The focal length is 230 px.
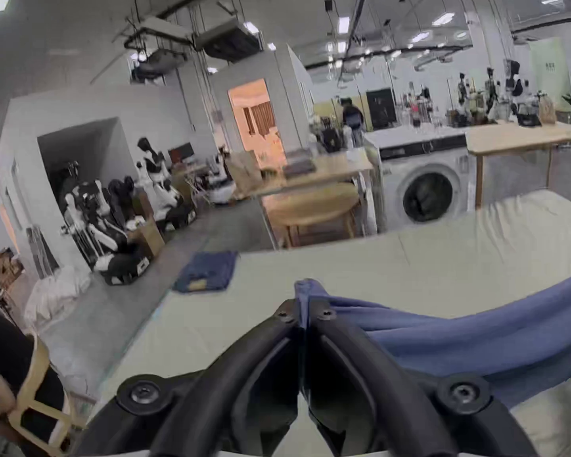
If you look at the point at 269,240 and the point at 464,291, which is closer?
the point at 464,291

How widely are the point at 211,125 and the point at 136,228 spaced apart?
3.835 meters

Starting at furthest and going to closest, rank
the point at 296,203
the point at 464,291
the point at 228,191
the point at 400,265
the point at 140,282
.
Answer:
1. the point at 228,191
2. the point at 140,282
3. the point at 296,203
4. the point at 400,265
5. the point at 464,291

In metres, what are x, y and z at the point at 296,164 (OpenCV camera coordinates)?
(0.082, -0.472, 1.628)

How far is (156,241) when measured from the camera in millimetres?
2757

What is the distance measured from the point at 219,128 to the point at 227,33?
260.0 cm

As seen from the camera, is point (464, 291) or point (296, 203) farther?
point (296, 203)

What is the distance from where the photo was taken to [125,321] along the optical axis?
1.706 metres

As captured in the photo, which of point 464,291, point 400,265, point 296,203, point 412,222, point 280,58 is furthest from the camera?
point 280,58

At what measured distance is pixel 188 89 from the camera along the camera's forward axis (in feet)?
15.722

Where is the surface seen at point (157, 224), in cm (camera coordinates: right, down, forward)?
(-207.1, -1.9, 329.4)

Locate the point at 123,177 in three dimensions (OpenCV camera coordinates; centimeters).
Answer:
(-351.2, -98.1, 399.5)

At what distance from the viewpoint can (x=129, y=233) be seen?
8.018ft

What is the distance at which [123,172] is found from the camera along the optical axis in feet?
12.956

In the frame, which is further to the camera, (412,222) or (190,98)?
(190,98)

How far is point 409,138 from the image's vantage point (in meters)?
1.132

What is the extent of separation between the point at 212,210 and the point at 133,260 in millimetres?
1812

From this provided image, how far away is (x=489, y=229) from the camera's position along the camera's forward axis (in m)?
0.649

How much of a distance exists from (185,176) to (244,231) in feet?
7.392

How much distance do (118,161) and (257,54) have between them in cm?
435.4

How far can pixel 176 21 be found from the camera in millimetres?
3536

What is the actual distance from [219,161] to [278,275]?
3121 millimetres

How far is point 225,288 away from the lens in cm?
86.4
